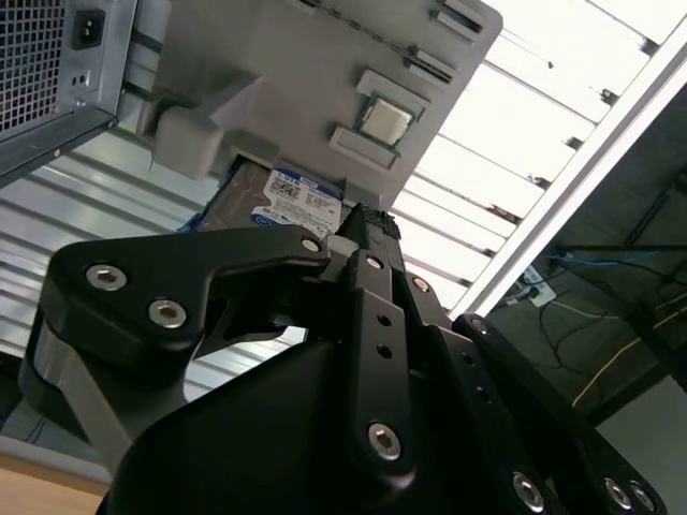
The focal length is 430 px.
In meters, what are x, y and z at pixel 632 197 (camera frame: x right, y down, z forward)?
(0.857, -0.166, 1.240)

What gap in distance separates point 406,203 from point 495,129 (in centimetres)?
9.6

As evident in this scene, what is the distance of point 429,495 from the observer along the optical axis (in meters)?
0.07

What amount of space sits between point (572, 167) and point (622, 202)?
109.4 centimetres

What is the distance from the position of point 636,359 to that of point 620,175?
0.80 meters

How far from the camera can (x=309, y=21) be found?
303 mm

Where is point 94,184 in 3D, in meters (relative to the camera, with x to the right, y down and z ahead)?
(-0.226, -0.064, 0.385)

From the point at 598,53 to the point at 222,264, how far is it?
13.63 inches

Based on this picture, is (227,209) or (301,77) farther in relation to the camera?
(301,77)

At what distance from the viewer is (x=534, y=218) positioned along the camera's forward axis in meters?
0.39

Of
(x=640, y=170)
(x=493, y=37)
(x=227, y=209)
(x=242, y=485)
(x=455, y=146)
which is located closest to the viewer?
(x=242, y=485)

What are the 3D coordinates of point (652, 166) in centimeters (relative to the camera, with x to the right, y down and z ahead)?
(87.7, -24.8, 118.9)

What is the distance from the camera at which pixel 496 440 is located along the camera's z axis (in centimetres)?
7.6

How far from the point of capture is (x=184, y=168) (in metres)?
0.22

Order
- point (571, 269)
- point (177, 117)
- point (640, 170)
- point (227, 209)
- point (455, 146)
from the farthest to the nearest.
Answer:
point (571, 269) → point (640, 170) → point (455, 146) → point (227, 209) → point (177, 117)

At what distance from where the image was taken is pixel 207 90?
332 mm

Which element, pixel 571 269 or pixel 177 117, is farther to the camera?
pixel 571 269

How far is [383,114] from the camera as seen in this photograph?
1.070 ft

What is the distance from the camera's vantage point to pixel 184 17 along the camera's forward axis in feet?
1.01

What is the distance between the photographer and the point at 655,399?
1.59m

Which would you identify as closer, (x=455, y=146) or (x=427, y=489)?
(x=427, y=489)

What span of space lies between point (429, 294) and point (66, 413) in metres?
0.10

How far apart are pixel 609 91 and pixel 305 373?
0.36 m
